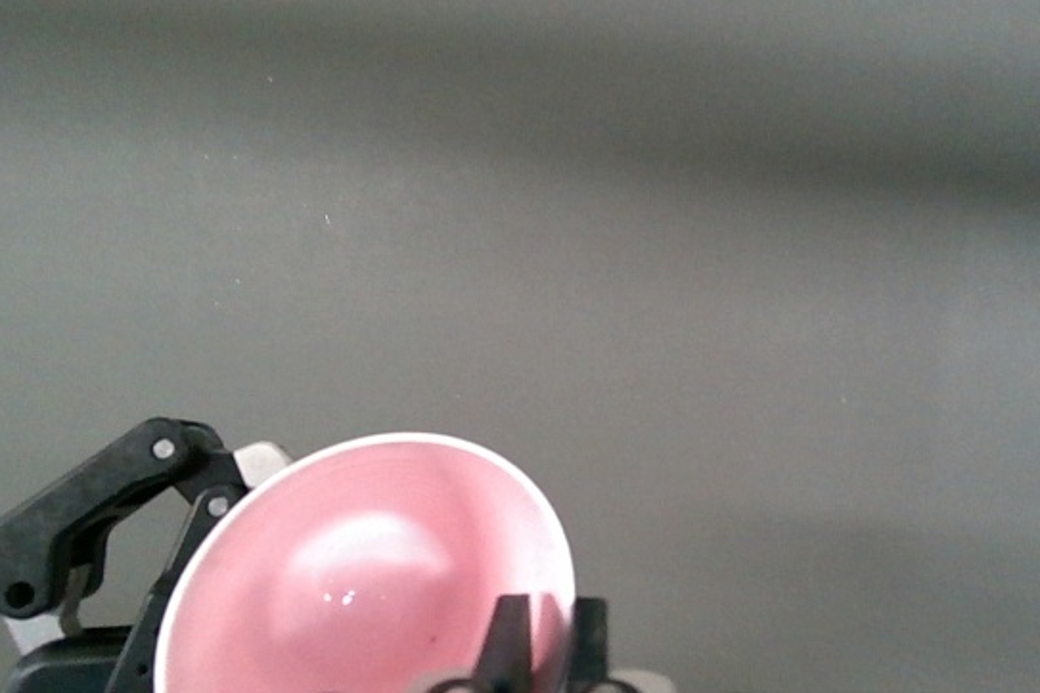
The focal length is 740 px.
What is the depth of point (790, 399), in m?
0.521
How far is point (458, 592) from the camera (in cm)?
18.6
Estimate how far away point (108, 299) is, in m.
0.557
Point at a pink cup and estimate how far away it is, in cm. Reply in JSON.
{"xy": [355, 575], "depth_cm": 18.1}
